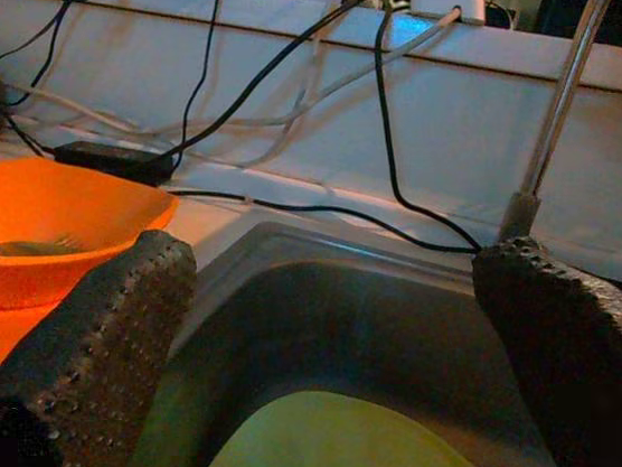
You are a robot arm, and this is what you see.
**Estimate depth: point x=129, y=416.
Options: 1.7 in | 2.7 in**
2.7 in

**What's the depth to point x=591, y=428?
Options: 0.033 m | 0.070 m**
0.070 m

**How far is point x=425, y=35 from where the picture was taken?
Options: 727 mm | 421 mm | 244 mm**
421 mm

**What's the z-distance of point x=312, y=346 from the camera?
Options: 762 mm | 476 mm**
476 mm

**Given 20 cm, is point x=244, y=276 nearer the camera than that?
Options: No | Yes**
No

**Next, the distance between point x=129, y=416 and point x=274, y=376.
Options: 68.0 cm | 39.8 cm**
39.8 cm

